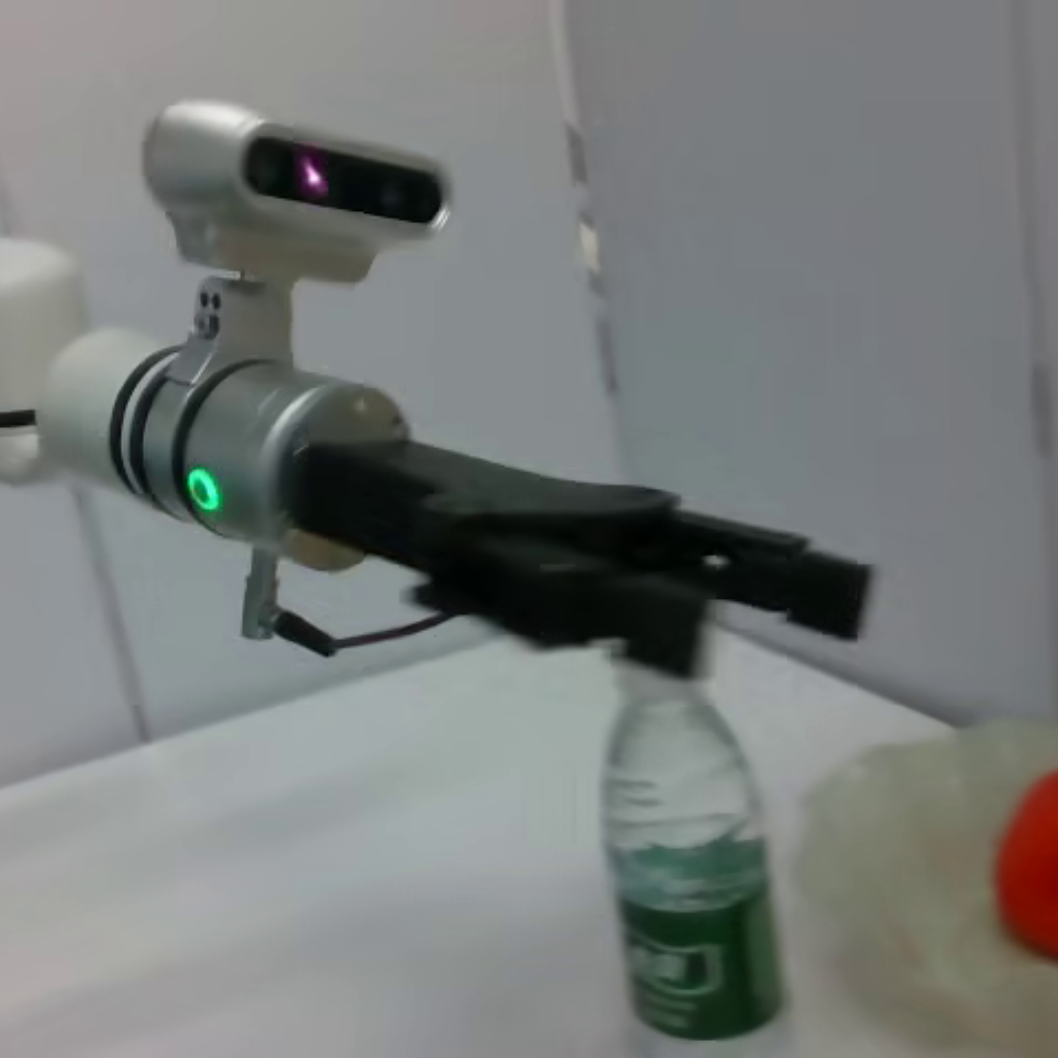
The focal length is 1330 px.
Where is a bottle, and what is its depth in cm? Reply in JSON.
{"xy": [682, 810], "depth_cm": 48.0}
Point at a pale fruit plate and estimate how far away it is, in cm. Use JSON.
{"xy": [907, 825], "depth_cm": 61.4}
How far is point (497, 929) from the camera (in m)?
0.641
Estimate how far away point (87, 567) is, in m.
0.904
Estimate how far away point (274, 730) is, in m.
0.921
